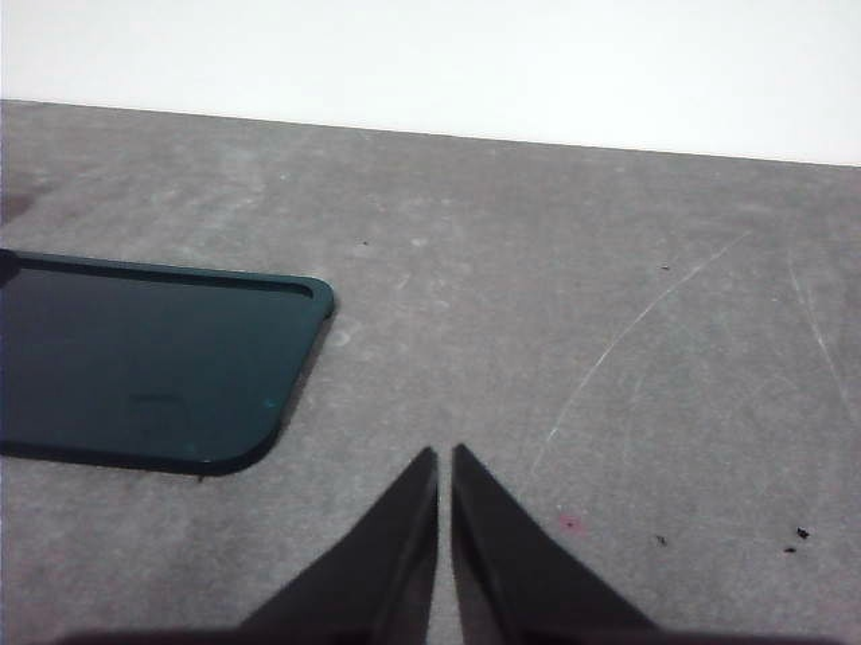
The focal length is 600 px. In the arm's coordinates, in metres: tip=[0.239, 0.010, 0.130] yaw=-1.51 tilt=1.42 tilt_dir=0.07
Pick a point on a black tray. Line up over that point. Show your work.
Black tray: pixel (136, 370)
Spot straight below the gripper: below the image
Error right in the image ≈ -0.158 m
Error up in the image ≈ 0.168 m
Image right, in the arm's axes = (cos(yaw), sin(yaw)) = (cos(-1.51), sin(-1.51)) = (0.061, -0.998)
Image up, in the arm's axes = (-sin(yaw), cos(yaw)) = (0.998, 0.061)
Move = error right × image right + error up × image up = -0.158 × (0.061, -0.998) + 0.168 × (0.998, 0.061) = (0.158, 0.168) m
Goal = tip + move = (0.239, 0.010) + (0.158, 0.168) = (0.397, 0.178) m
Distance to move = √(0.158² + 0.168²) = 0.231 m
Already lined up (within 0.02 m)? 0.231 ≥ 0.02, so no
